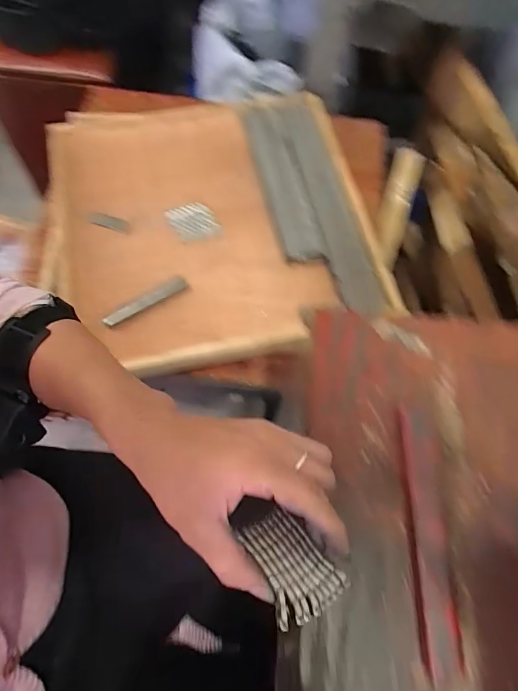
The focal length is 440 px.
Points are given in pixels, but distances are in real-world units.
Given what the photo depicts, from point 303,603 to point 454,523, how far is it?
112 mm

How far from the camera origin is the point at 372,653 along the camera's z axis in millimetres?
250

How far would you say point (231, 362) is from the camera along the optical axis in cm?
53.3

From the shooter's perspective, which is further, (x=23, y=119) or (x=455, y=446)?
(x=23, y=119)

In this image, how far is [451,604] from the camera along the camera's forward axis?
0.256 metres

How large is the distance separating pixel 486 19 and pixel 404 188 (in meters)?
0.236

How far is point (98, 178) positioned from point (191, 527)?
539 mm

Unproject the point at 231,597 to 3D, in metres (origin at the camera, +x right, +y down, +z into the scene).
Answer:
(-0.029, 0.270, 0.468)

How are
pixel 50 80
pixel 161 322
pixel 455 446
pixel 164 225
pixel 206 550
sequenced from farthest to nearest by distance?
pixel 50 80, pixel 164 225, pixel 161 322, pixel 455 446, pixel 206 550

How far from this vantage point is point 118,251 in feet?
1.851

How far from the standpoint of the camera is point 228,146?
64.3 centimetres

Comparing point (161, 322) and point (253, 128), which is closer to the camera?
point (161, 322)

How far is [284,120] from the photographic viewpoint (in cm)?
66.2

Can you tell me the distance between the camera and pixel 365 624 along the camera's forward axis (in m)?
0.257

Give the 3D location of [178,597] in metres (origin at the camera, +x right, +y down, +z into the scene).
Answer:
(-0.084, 0.263, 0.457)

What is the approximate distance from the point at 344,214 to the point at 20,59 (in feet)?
2.794

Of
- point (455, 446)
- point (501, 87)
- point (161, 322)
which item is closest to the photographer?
point (455, 446)

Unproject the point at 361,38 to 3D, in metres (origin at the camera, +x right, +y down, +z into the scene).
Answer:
(0.149, -0.449, 0.641)

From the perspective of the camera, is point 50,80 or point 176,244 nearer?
point 176,244

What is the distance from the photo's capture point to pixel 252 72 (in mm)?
926

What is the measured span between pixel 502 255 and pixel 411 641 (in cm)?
37.3

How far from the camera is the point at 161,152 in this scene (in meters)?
0.630

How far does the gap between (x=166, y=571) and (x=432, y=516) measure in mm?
314
